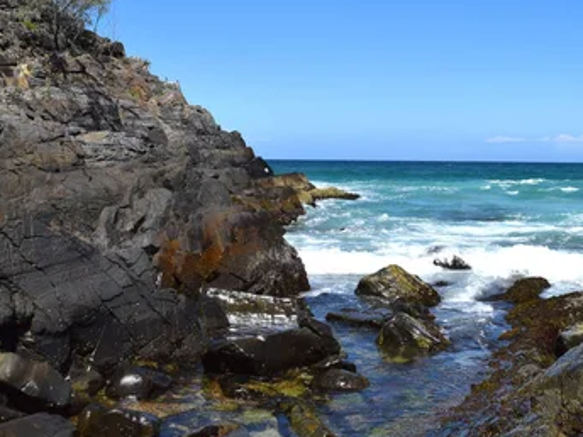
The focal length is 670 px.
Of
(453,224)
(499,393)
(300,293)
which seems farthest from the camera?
(453,224)

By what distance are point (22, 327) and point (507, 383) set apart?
1072 cm

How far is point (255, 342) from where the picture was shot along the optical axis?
15.7 m

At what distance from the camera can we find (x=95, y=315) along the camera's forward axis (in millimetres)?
15730

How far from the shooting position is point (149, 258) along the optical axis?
19691mm

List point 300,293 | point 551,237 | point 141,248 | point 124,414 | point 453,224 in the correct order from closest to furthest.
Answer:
1. point 124,414
2. point 141,248
3. point 300,293
4. point 551,237
5. point 453,224

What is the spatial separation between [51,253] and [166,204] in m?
7.31

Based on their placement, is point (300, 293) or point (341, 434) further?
point (300, 293)

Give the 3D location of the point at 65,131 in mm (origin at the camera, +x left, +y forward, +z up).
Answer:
(9399, 26971, 3614)

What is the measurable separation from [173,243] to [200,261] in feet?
3.47

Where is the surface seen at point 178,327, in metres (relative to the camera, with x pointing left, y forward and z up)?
(2.85, 16.84, -2.73)

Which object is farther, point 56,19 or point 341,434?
point 56,19

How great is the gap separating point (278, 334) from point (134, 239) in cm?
752

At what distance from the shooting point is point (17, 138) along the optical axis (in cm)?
2443

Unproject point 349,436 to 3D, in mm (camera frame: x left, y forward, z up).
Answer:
(-1033, 12525, -3925)

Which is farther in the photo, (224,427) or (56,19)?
(56,19)

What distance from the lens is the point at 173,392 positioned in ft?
47.4

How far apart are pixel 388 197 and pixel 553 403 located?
183 ft

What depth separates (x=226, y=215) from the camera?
22.6 m

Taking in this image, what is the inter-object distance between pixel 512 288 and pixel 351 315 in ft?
24.5

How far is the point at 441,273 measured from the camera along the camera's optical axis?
1126 inches

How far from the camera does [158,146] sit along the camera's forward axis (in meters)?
35.0

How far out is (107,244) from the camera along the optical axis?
2125 centimetres
